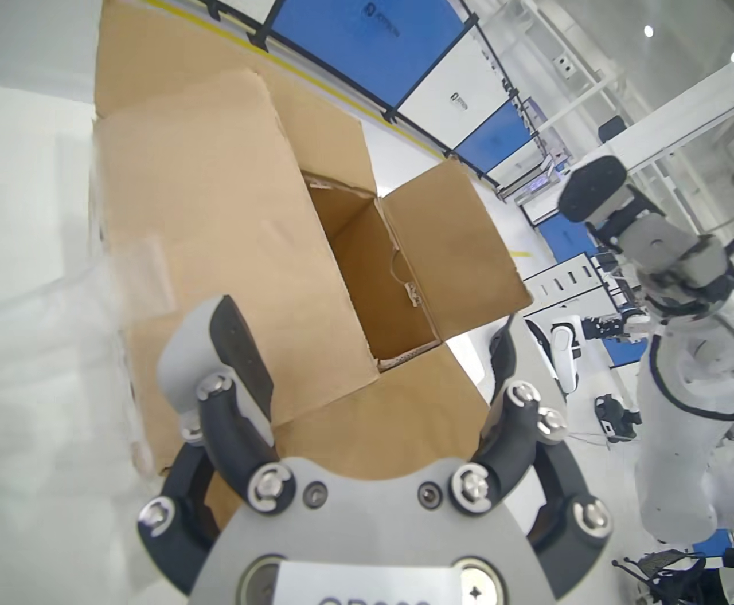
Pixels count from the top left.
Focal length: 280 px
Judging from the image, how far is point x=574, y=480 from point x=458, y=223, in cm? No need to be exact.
Roughly 35 cm
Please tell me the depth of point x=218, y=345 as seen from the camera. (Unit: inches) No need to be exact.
Roughly 3 in
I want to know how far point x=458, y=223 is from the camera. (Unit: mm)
Roughly 379 mm
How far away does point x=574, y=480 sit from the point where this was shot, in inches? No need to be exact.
Roughly 3 in
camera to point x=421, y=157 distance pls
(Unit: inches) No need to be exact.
Roughly 116 in
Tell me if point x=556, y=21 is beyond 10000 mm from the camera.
No
